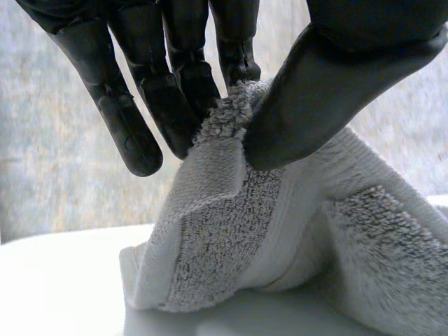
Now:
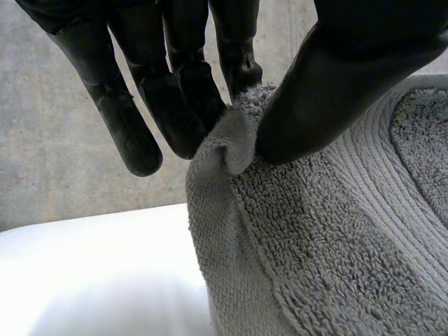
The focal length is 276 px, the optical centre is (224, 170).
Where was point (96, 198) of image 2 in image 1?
[102, 213]
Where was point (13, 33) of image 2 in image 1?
[39, 61]
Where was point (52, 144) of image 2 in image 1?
[65, 161]
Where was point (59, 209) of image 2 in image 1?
[67, 222]
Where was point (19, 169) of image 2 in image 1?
[34, 183]
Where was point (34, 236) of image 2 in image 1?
[43, 247]
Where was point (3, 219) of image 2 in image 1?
[15, 229]
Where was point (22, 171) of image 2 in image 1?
[36, 186]
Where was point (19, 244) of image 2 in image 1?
[29, 254]
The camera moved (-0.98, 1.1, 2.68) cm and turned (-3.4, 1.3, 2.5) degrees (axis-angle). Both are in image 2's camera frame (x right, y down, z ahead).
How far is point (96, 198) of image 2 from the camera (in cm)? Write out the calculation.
In image 1: (102, 213)
Lens distortion: small
Corrected for the turn = (102, 213) rotated by (3.4, -1.3, -2.5) degrees = (97, 202)
Disparity in y = 202 − 198 = 4 px, too small to triangulate
Depth ≈ 48.2 cm
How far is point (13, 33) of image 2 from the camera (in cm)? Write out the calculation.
In image 1: (39, 61)
Lens distortion: small
Corrected for the turn = (39, 61) rotated by (3.4, -1.3, -2.5) degrees = (20, 48)
Disparity in y = 48 − 33 = 15 px
Pixels from centre = 48 − 170 = -122 px
Depth = (focal length × move down − pixels from centre × move ahead) ÷ disparity = (276 × 1.1 − (-122) × 2.68) ÷ 15 = (303.6 − (-326.96)) ÷ 15 = 630.56 ÷ 15 = 42.0 cm
